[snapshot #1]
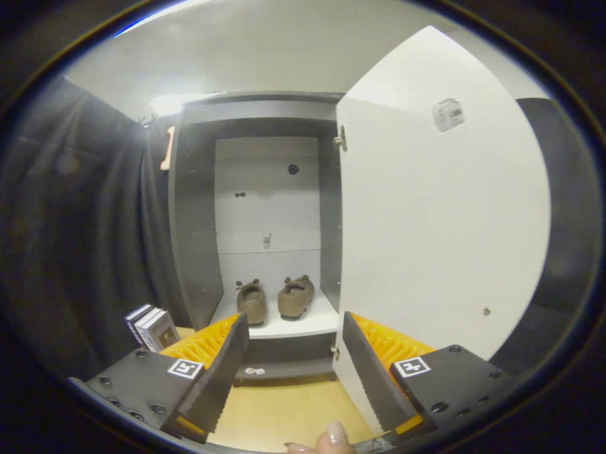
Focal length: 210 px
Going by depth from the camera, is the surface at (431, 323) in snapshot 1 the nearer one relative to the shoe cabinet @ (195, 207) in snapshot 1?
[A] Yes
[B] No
A

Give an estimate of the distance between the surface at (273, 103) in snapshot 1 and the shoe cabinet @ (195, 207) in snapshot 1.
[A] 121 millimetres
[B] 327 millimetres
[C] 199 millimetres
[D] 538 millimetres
B

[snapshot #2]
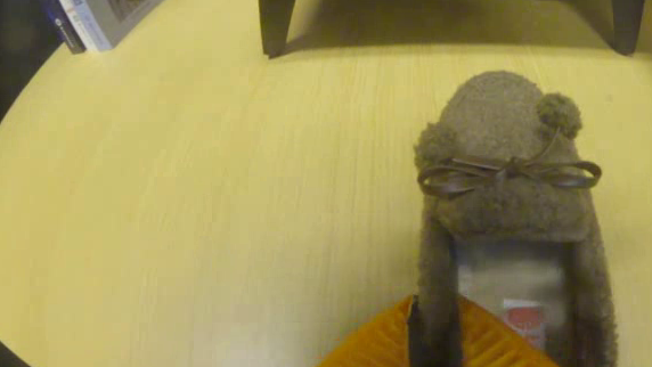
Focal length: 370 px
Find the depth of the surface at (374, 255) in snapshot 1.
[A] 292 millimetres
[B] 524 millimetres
A

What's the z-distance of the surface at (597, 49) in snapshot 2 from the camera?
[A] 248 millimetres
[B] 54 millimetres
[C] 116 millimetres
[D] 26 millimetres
A

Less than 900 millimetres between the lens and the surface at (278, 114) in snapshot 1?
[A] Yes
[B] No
A

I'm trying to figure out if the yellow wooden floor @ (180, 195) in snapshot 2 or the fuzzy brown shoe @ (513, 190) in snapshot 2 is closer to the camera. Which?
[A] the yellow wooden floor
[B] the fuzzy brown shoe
B

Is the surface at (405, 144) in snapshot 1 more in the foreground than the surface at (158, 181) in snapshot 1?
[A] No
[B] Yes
B

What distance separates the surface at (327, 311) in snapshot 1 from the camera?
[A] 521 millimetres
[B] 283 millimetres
A

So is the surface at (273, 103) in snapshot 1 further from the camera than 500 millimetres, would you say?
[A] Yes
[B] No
B

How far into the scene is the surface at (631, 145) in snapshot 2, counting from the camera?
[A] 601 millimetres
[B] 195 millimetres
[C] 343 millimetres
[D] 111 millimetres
B

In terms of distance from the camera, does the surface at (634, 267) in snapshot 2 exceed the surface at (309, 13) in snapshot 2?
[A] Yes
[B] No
B

